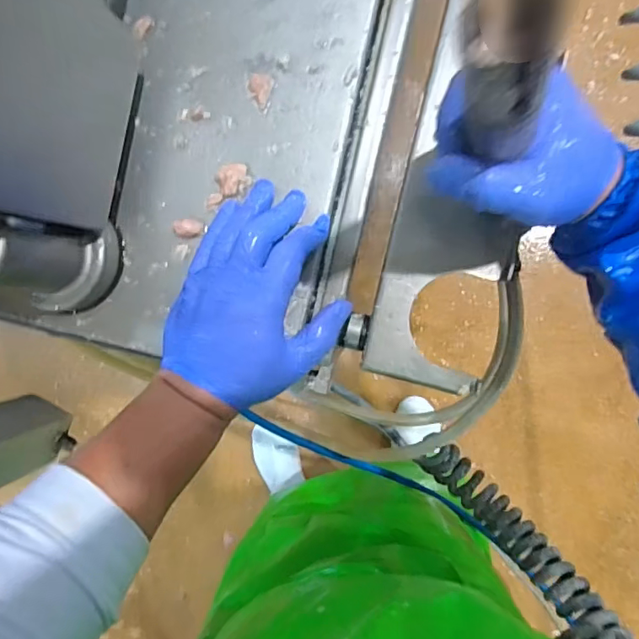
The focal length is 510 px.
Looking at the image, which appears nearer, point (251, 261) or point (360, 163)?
point (251, 261)

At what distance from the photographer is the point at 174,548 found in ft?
4.45

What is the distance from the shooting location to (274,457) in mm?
1247

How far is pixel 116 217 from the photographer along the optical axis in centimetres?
40.1

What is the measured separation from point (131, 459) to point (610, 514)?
124.4cm

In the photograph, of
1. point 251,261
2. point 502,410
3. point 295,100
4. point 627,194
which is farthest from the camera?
point 502,410

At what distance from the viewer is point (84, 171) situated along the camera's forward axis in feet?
1.15

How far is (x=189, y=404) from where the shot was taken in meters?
0.34

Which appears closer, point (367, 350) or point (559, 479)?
point (367, 350)

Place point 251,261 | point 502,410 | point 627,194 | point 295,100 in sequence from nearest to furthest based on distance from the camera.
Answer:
point 627,194
point 251,261
point 295,100
point 502,410

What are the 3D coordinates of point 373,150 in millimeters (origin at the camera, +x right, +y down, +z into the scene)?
(42, -131, 392)

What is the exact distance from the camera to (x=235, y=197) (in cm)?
38.5

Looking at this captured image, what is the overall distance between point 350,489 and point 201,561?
654 mm

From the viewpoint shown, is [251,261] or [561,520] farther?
[561,520]

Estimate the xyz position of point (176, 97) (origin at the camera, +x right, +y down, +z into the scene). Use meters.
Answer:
(-0.111, -0.172, 0.390)

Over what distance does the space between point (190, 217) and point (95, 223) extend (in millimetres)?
67

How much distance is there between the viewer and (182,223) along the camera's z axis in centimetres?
38.7

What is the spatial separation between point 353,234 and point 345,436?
93.2cm

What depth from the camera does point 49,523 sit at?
0.934ft

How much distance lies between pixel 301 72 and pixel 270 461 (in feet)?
3.37

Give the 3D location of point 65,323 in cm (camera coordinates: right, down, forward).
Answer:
(-20.6, 0.3, 41.3)

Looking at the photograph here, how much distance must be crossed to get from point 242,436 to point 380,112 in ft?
3.51

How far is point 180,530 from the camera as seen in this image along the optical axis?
133.8 centimetres
